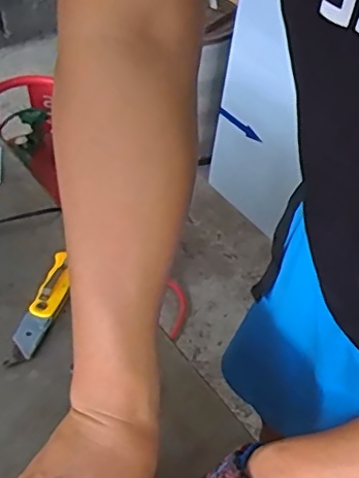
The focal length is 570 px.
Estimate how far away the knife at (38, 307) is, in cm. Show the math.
Opposite edges: (67, 258), (14, 361)
True size parallel to the image plane ≈ 11.8 cm
Size in the image = √((67 - 14)² + (361 - 258)²) = 116 px
Depth = focal length × true size / size in the image = 570 × 11.8 / 116 = 58.0 cm
